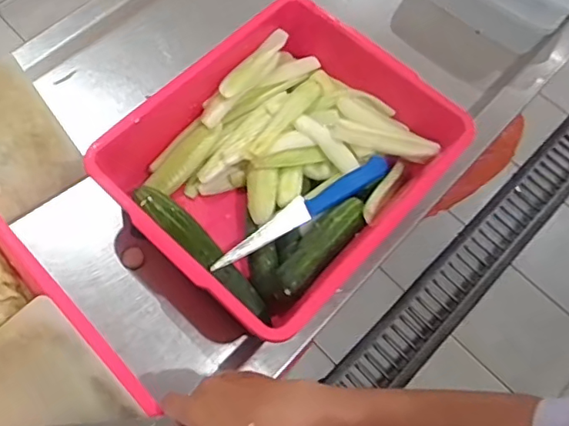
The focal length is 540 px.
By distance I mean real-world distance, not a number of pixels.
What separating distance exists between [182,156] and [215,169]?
1.99 inches

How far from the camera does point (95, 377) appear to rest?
0.513 m

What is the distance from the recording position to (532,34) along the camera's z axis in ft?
3.025

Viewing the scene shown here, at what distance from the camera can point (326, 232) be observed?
67.8 centimetres

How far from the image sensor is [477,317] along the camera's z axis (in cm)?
181.0

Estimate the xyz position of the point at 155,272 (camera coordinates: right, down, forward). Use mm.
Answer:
(-171, 78, 698)

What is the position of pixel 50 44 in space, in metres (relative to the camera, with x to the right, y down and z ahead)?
(-0.362, -0.261, 0.777)

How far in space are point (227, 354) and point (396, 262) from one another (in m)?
1.056

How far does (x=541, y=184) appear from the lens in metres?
1.935

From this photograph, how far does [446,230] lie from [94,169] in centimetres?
137.4

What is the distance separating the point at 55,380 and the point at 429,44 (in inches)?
29.59

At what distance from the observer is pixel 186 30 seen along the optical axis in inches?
34.30

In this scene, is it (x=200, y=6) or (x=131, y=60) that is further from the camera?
(x=200, y=6)

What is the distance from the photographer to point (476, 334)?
1.818 metres

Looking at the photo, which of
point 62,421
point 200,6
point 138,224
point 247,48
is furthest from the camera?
point 200,6

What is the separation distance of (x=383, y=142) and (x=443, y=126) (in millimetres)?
76

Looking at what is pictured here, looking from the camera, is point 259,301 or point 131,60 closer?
point 259,301

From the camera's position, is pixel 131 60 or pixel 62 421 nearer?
pixel 62 421

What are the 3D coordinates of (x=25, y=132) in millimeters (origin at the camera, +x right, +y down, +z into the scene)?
(-365, -113, 707)

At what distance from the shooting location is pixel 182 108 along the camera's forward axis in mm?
700

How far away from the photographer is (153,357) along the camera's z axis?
2.183ft

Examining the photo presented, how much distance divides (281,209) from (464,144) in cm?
23.8

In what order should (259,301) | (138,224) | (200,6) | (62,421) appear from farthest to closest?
(200,6) > (259,301) > (138,224) > (62,421)
